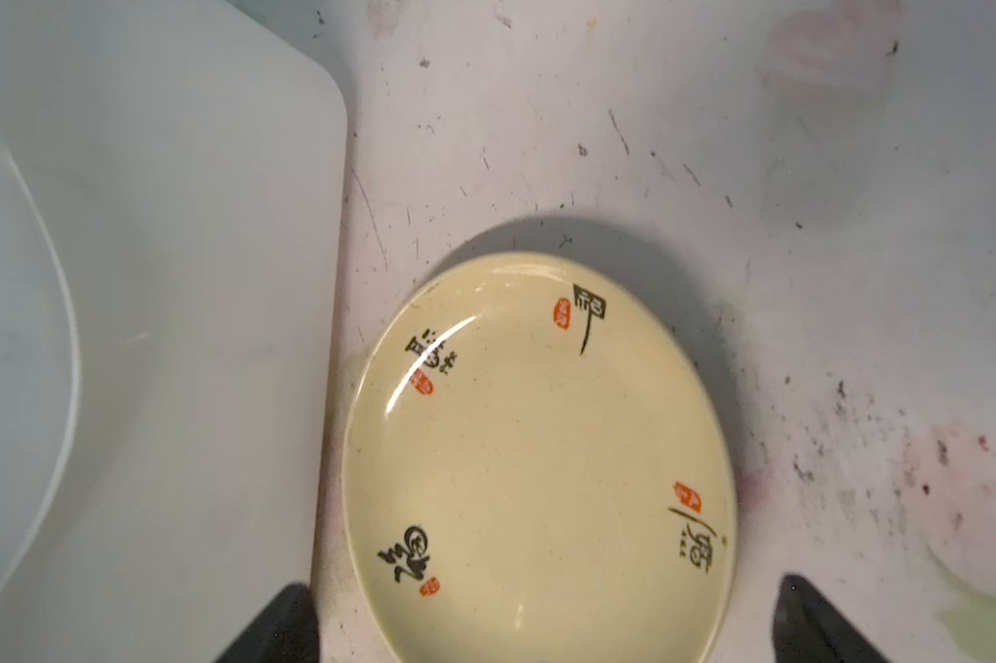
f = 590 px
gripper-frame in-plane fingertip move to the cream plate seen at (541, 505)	right 0.4cm, down 7.9cm
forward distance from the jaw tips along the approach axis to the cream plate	9.4cm
